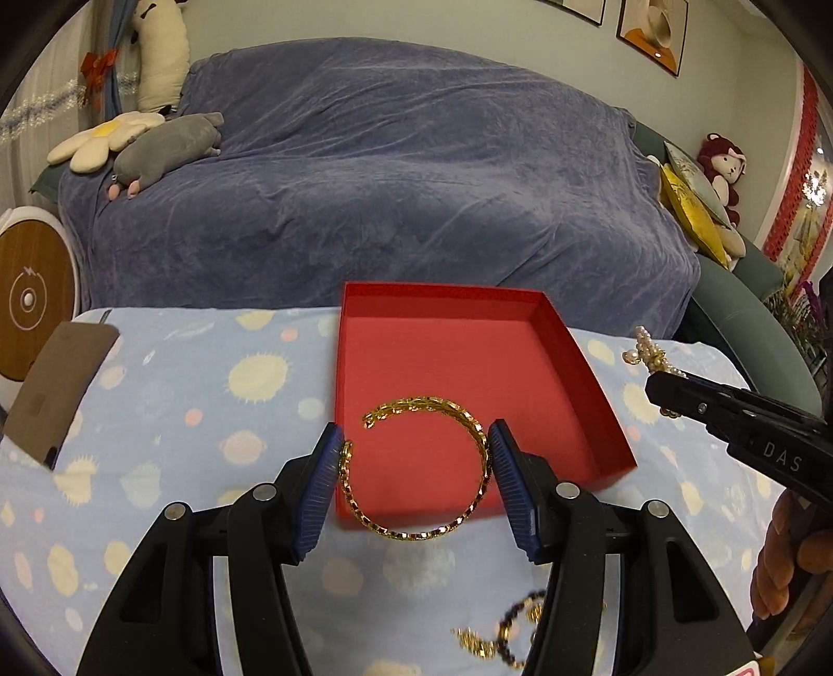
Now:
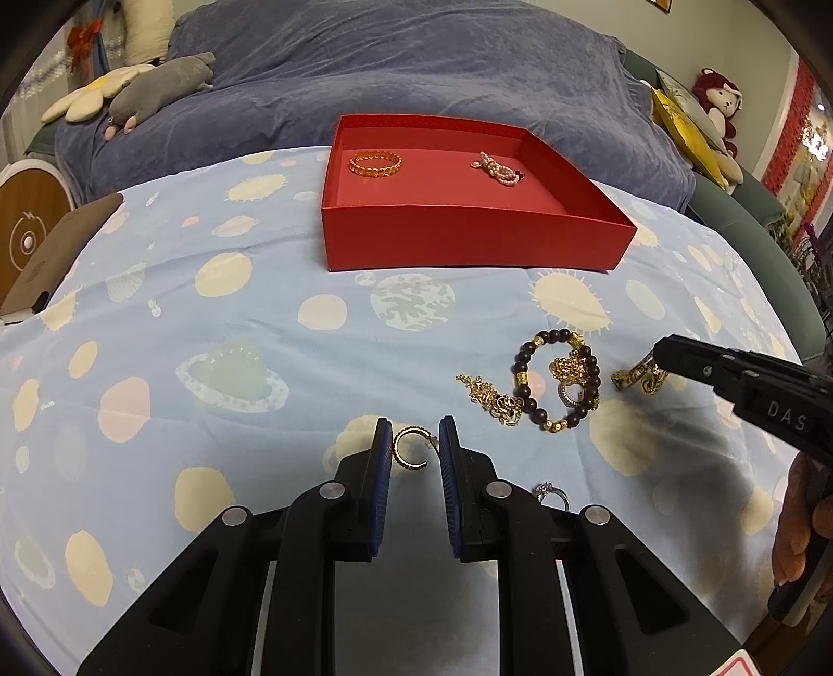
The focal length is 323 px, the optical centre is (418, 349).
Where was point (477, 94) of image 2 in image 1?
[488, 195]
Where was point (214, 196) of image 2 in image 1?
[214, 380]
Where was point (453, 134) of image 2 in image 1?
[465, 303]
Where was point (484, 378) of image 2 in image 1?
[471, 629]
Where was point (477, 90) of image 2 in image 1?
[489, 189]
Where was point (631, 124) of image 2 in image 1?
[639, 213]
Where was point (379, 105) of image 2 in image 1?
[387, 209]
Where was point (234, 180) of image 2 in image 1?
[233, 356]
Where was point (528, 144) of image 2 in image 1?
[544, 313]
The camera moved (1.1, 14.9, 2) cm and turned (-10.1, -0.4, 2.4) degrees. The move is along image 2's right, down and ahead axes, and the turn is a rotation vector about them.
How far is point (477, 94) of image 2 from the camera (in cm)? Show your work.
Same point in image 1: (488, 195)
Lens distortion: too large to triangulate
Depth ≈ 65.6 cm
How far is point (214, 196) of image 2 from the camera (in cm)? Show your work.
Same point in image 1: (214, 380)
Lens distortion: too large to triangulate
Depth ≈ 25.8 cm
